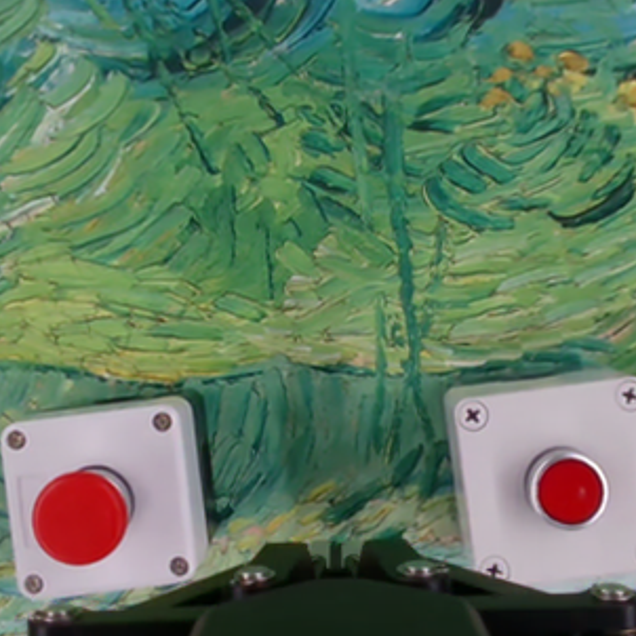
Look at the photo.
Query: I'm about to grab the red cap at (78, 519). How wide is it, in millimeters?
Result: roughly 36mm
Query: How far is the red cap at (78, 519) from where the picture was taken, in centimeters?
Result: roughly 35.0cm
